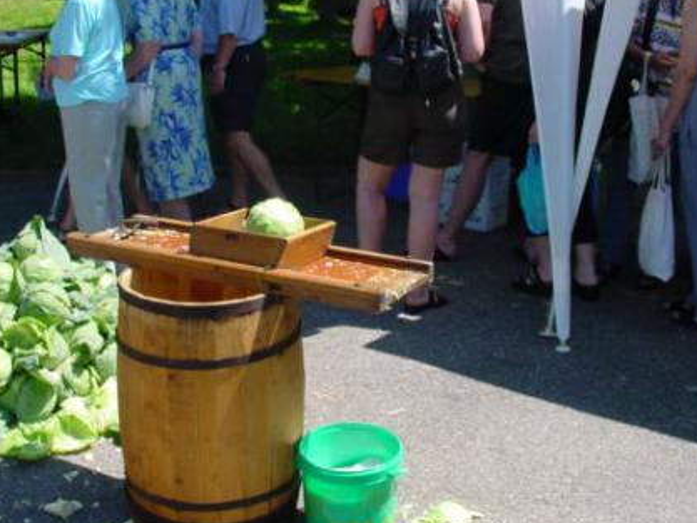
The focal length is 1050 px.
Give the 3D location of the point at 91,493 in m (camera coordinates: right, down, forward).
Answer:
(-0.84, 0.76, 3.44)

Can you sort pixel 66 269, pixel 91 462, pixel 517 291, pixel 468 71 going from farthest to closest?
pixel 468 71 → pixel 517 291 → pixel 66 269 → pixel 91 462

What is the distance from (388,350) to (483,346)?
0.43 m

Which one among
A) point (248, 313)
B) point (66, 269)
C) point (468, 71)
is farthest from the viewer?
point (468, 71)

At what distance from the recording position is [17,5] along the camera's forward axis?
75.2 feet

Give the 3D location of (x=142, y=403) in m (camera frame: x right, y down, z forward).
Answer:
(-0.58, 0.40, 2.94)

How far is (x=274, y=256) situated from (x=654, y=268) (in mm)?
2572

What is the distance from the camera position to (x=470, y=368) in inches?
177

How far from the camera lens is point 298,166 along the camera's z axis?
8243mm

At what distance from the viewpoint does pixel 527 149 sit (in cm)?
530

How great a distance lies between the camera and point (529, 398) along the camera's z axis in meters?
4.22

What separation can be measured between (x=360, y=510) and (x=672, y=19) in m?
3.32

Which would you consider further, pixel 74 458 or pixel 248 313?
pixel 74 458

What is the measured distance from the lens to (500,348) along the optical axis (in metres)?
4.73

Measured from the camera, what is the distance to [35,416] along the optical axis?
3.77 metres

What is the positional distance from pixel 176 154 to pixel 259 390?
9.75 ft

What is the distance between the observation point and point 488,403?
4.17m

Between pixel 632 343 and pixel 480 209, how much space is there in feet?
6.33

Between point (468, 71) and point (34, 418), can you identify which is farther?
point (468, 71)

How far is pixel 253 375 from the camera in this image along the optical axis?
9.46 feet

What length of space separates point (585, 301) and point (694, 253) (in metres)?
0.63

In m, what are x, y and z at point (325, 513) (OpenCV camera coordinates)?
(-0.07, 0.73, 3.05)

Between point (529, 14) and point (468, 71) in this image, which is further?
point (468, 71)
